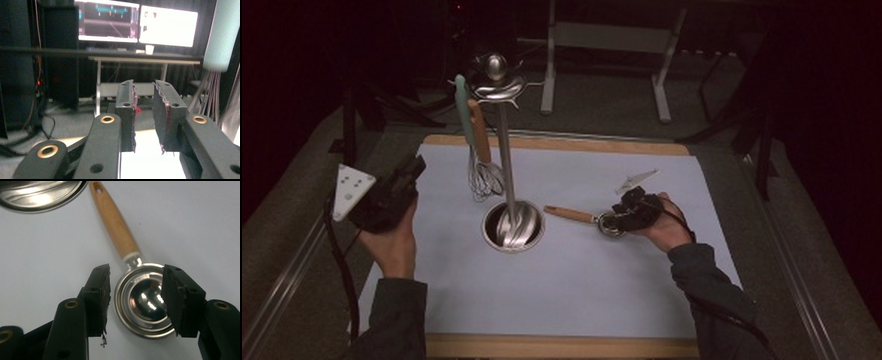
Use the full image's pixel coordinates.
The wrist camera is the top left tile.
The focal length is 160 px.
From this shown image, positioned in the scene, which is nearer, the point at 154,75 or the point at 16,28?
the point at 16,28

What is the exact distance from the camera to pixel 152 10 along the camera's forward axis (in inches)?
60.98

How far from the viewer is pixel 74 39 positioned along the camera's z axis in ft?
4.977

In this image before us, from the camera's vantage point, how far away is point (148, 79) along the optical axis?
2.046m

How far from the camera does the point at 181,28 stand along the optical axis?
1.624 m

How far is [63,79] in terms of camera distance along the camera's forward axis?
1735 mm

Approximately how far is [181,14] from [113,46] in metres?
0.744

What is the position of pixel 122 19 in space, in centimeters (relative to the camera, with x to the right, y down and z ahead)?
(2.3, -66.6, 153.5)

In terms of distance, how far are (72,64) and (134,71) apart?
74.0 centimetres

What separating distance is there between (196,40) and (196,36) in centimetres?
6.1

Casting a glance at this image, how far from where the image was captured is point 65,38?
158.4 cm

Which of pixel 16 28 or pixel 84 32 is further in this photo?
pixel 84 32

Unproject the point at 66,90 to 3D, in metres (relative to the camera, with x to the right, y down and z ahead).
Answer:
(-0.557, 0.016, 1.743)

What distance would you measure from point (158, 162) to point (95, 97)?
1705 mm

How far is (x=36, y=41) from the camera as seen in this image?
5.553ft

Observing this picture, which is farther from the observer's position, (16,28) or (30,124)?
(30,124)

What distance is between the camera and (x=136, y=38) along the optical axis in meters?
1.623
